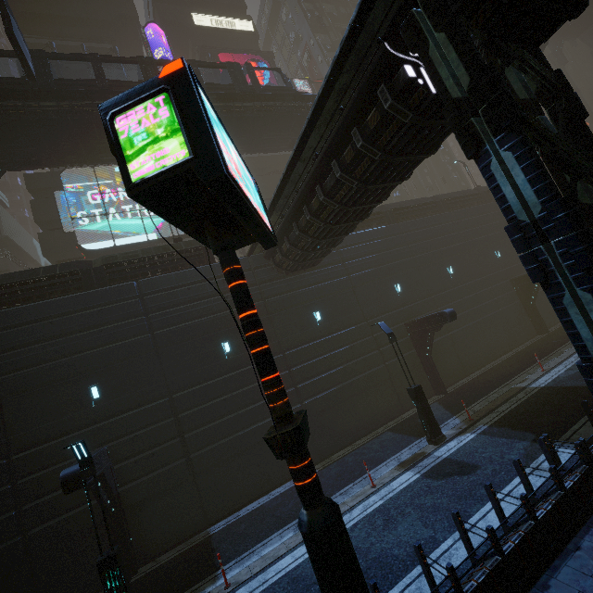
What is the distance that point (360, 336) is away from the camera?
18328 mm

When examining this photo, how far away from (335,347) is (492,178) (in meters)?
12.8

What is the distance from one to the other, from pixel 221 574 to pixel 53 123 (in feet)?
78.5

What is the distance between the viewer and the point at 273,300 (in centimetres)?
1708

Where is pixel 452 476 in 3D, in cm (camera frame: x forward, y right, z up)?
(1011, 532, -614)

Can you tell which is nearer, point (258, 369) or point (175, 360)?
point (258, 369)

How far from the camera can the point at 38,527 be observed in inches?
444

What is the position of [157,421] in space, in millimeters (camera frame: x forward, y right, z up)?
(13531, -6364, -5687)

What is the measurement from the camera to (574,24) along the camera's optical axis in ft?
169

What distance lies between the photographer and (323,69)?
41.0 m

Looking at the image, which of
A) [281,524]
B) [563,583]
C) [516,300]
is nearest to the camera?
[563,583]

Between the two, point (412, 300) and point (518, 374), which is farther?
point (412, 300)

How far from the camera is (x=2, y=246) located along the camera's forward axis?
2697 cm

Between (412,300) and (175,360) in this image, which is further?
(412,300)

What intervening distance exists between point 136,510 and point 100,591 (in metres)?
2.66

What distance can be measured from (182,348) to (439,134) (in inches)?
545

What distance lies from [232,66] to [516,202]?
944 inches

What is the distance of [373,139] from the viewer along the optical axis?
335 inches

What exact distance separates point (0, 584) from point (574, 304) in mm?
19468

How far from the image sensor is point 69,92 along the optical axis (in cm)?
1692

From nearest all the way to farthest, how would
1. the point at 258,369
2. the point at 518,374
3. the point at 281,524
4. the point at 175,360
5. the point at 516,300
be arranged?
the point at 258,369, the point at 281,524, the point at 175,360, the point at 518,374, the point at 516,300

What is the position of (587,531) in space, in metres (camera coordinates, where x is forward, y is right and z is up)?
(6.45, 6.33, -5.11)

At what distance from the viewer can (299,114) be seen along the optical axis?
23906mm
